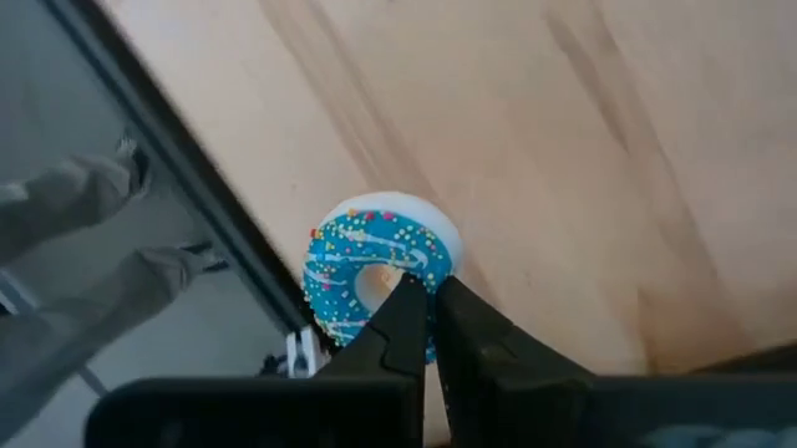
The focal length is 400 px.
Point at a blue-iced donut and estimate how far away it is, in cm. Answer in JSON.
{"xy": [386, 229], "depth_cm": 9.6}
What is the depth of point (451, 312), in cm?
7.7
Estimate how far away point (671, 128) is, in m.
0.164
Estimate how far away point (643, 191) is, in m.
0.174
